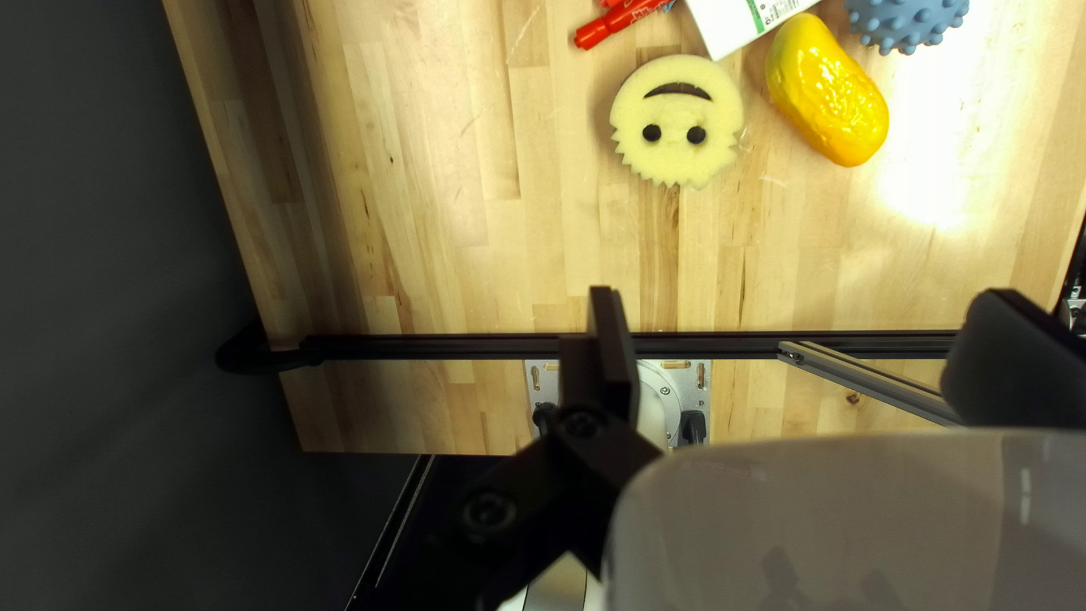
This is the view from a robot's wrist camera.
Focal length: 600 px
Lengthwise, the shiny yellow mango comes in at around 11.4 centimeters.
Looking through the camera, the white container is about 44.0 centimeters away.
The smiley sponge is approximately 9.6 centimeters in width.
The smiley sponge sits 46.6 centimeters from the camera.
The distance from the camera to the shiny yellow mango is 43.6 centimeters.
